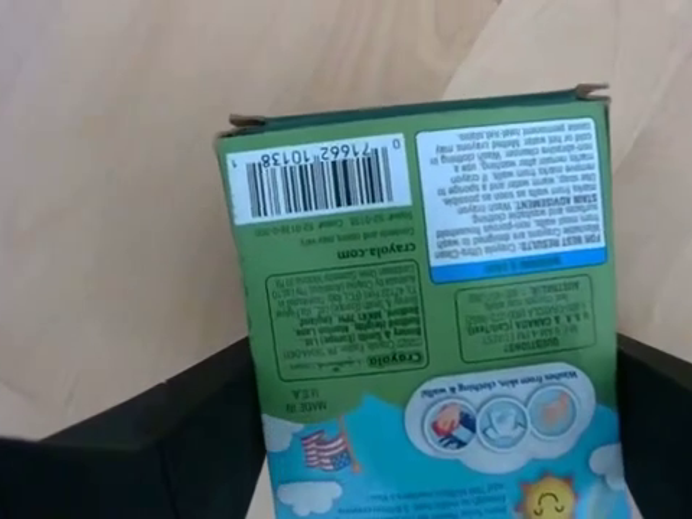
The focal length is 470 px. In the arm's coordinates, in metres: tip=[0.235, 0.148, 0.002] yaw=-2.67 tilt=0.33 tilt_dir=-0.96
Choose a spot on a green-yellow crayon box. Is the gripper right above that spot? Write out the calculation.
Green-yellow crayon box: at (418, 211)
Where the gripper would land: (428, 341)
Error right in the image ~ -0.003 m
Error up in the image ~ 0.029 m
Image right, in the arm's axes = (cos(yaw), sin(yaw)) = (cos(-2.67), sin(-2.67)) = (-0.891, -0.454)
Image up, in the arm's axes = (-sin(yaw), cos(yaw)) = (0.454, -0.891)
Move = error right * image right + error up * image up = -0.003 * (-0.891, -0.454) + 0.029 * (0.454, -0.891) = (0.016, -0.024) m
New position = tip + move = (0.235, 0.148) + (0.016, -0.024) = (0.251, 0.124) m
Distance to move = sqrt(0.016**2 + (-0.024)**2) = 0.029 m
Lined up (within 0.02 m)? 0.029 >= 0.02, so no
